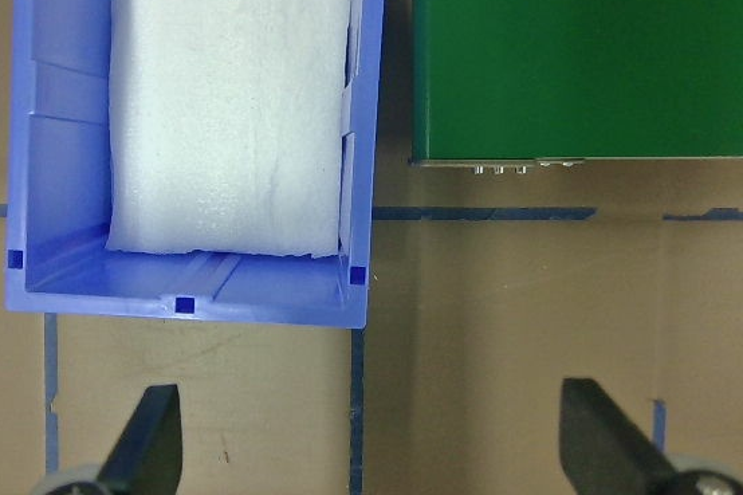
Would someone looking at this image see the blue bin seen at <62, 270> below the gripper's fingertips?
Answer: No
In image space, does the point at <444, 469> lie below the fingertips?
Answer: Yes
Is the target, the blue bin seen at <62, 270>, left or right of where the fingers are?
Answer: Left
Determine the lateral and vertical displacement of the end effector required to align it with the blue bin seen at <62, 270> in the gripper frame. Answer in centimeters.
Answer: 17.1cm to the left, then 2.6cm down
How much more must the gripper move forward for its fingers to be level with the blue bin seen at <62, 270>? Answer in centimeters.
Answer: 22.0cm
